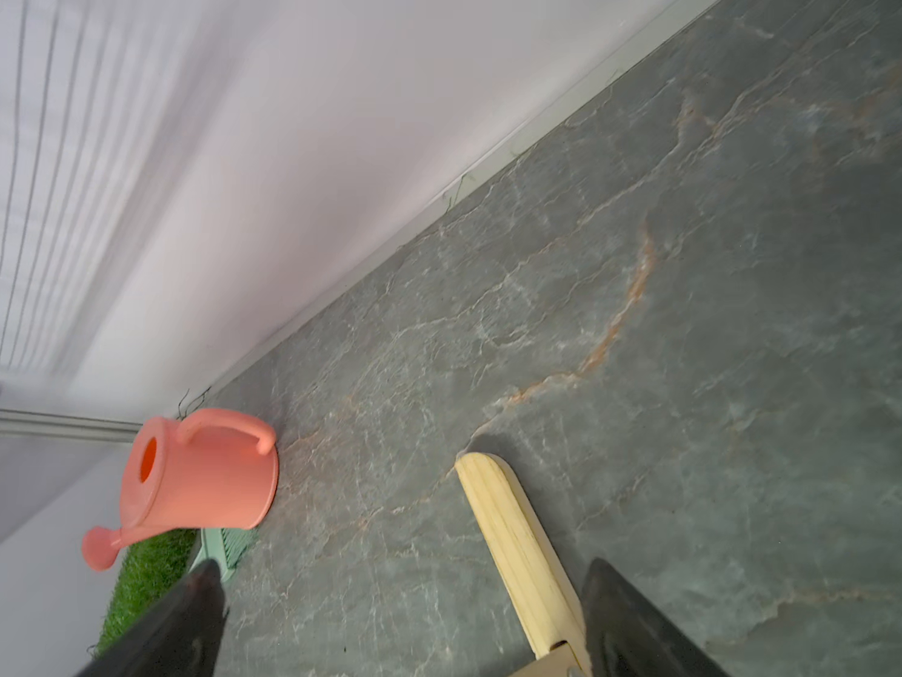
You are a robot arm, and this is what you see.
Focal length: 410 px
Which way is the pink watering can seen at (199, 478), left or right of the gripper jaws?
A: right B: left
B: left

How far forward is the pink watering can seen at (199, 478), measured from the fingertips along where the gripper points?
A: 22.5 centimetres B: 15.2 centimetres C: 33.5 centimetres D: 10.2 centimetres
A: 22.5 centimetres

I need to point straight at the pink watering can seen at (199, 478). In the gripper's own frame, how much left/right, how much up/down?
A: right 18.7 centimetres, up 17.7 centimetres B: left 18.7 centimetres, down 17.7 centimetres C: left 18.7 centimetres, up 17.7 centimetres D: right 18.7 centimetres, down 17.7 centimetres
B: left 18.7 centimetres, down 17.7 centimetres

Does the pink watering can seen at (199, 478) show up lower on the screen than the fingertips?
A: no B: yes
A: no

